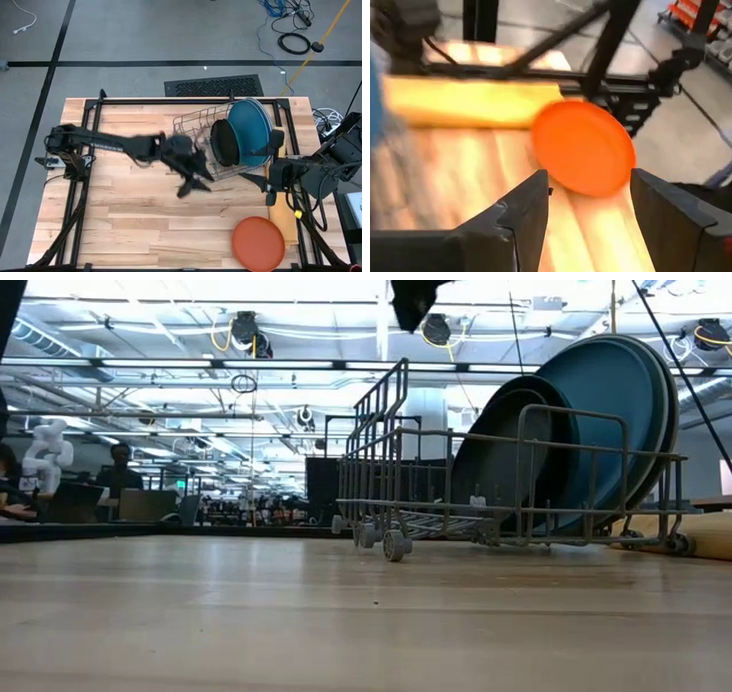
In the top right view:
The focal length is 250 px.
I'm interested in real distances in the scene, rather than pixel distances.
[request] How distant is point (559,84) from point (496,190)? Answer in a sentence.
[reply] I get 29.2 centimeters.
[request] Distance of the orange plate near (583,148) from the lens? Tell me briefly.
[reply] Roughly 43.0 centimeters from the viewpoint.
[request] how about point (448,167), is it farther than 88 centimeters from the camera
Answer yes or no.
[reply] no
